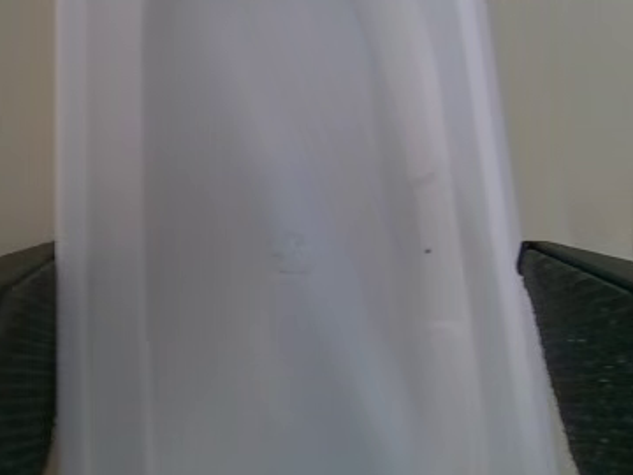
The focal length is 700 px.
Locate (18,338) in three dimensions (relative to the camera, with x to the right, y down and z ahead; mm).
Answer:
(-33, 11, 74)

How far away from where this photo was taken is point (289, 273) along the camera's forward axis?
11.8 cm

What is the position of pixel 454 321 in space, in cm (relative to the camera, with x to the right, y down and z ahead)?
(2.6, 1.6, 13.6)

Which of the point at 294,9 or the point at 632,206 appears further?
the point at 632,206

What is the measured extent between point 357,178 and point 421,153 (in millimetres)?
16

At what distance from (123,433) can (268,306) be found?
1.27 inches

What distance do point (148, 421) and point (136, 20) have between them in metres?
0.062

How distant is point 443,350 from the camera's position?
5.26 inches

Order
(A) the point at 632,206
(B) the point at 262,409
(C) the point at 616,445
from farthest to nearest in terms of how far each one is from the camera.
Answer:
(A) the point at 632,206, (B) the point at 262,409, (C) the point at 616,445

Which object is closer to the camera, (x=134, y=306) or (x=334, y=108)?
(x=134, y=306)

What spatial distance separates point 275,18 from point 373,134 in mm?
29

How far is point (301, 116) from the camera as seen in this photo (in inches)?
4.94

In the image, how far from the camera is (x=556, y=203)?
0.159 metres

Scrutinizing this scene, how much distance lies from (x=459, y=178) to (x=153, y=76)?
0.065m

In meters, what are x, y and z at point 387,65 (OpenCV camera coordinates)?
(0.014, -0.034, 0.138)

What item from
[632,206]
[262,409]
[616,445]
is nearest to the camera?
[616,445]

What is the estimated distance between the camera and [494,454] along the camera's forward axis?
134 millimetres

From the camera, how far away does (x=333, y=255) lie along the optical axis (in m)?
0.124

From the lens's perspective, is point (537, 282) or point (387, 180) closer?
point (537, 282)

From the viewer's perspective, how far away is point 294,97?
12.5cm

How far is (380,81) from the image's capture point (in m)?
0.137

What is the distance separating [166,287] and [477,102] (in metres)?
0.081

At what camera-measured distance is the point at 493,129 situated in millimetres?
150
